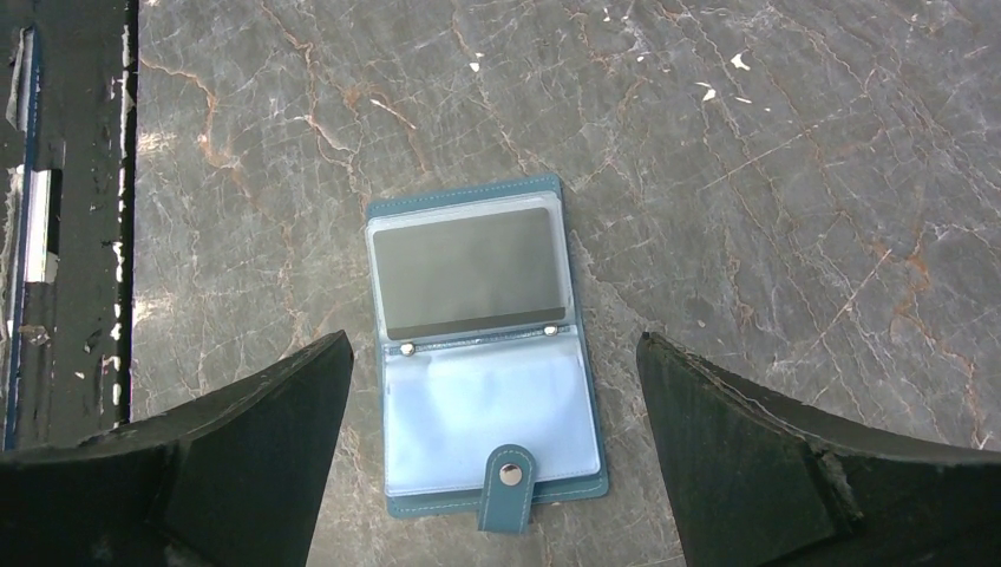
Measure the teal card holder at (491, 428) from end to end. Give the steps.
Real size ≈ 16.5 cm
Opposite edges: (449, 191), (504, 531)
Size in the image = √((504 - 449)² + (531 - 191)²) = 344 px
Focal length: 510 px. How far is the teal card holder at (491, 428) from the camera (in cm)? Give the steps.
Distance = focal length · real size / size in the image = 510 · 16.5 / 344 = 24.5 cm
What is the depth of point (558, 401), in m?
0.232
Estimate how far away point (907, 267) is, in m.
0.241
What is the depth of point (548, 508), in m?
0.237
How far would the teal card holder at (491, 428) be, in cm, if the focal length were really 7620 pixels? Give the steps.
Distance = focal length · real size / size in the image = 7620 · 16.5 / 344 = 365.5 cm
